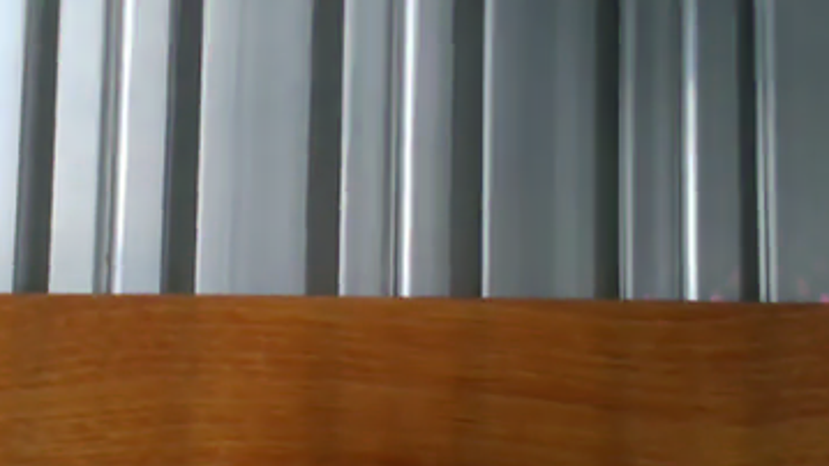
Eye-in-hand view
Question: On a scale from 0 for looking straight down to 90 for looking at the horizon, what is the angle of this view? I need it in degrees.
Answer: 11 deg

